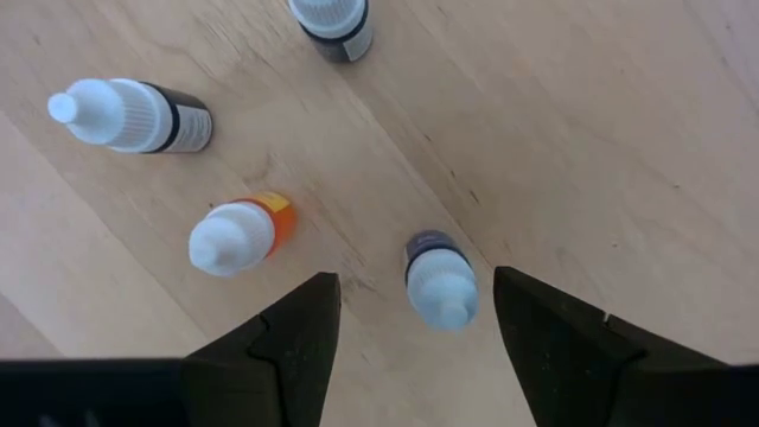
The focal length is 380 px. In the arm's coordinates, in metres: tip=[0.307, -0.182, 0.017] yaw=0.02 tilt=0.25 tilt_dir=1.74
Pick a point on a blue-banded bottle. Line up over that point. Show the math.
Blue-banded bottle: at (441, 281)
Going straight down, the gripper lands at: (418, 281)
Error right in the picture: about 0.005 m
Error up in the picture: about 0.006 m
Picture right, in the arm's axes = (cos(yaw), sin(yaw)) = (cos(0.02), sin(0.02)) = (1.000, 0.020)
Picture up, in the arm's axes = (-sin(yaw), cos(yaw)) = (-0.020, 1.000)
Move = error right * picture right + error up * picture up = 0.005 * (1.000, 0.020) + 0.006 * (-0.020, 1.000) = (0.005, 0.006) m
Goal = tip + move = (0.307, -0.182) + (0.005, 0.006) = (0.312, -0.176) m
Length of the move = sqrt(0.005^2 + 0.006^2) = 0.008 m
Already lined up (within 0.02 m)? 0.008 < 0.02, so yes
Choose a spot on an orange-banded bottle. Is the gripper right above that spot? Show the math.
Orange-banded bottle: at (237, 233)
Going straight down, the gripper lands at: (418, 281)
Error right in the picture: about -0.042 m
Error up in the picture: about 0.017 m
Picture right, in the arm's axes = (cos(yaw), sin(yaw)) = (cos(0.02), sin(0.02)) = (1.000, 0.020)
Picture up, in the arm's axes = (-sin(yaw), cos(yaw)) = (-0.020, 1.000)
Move = error right * picture right + error up * picture up = -0.042 * (1.000, 0.020) + 0.017 * (-0.020, 1.000) = (-0.042, 0.016) m
Goal = tip + move = (0.307, -0.182) + (-0.042, 0.016) = (0.265, -0.166) m
Length of the move = sqrt((-0.042)^2 + 0.016^2) = 0.045 m
Lined up (within 0.02 m)? 0.045 >= 0.02, so no
